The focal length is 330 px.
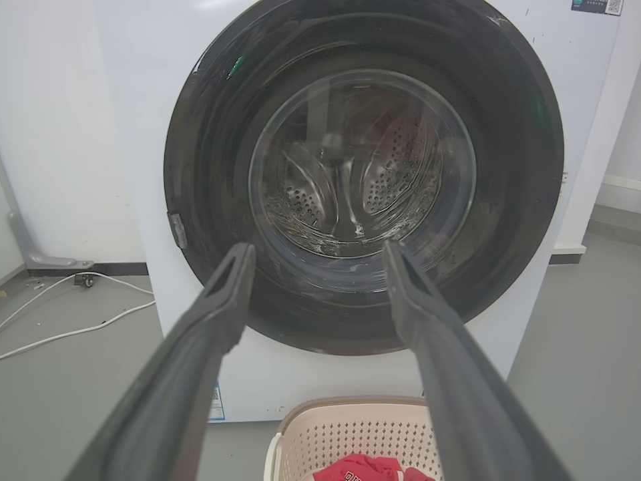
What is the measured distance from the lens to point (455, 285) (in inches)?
18.76

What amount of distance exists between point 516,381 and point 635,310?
596 mm

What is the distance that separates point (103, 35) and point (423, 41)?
13.88 inches

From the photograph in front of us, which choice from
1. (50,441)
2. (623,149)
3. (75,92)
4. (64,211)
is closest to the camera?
(50,441)

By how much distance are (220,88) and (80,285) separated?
108.4cm

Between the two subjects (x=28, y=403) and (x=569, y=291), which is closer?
(x=28, y=403)

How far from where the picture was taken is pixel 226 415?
62.8cm

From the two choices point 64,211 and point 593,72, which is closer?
point 593,72

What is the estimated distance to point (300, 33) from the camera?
1.113 feet

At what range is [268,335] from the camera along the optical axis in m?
0.501

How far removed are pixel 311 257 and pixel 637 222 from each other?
5.970 feet

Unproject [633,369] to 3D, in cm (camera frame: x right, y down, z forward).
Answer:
(77.8, 32.1, 78.1)

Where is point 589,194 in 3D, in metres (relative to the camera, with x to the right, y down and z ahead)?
(0.989, -0.170, 1.170)

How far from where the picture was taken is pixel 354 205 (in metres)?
0.498

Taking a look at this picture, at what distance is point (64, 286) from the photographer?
1.117m

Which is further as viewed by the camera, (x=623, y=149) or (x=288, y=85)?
(x=623, y=149)

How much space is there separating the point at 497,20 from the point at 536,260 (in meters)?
0.351

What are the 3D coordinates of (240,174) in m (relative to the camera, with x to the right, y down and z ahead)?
(-0.105, -0.086, 0.429)

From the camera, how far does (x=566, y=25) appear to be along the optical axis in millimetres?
365

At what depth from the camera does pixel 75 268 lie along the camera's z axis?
1.107m

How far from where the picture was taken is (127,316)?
98.1 centimetres

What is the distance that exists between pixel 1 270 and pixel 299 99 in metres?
1.184

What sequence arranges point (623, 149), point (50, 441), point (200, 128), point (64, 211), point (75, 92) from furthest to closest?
1. point (623, 149)
2. point (64, 211)
3. point (75, 92)
4. point (50, 441)
5. point (200, 128)
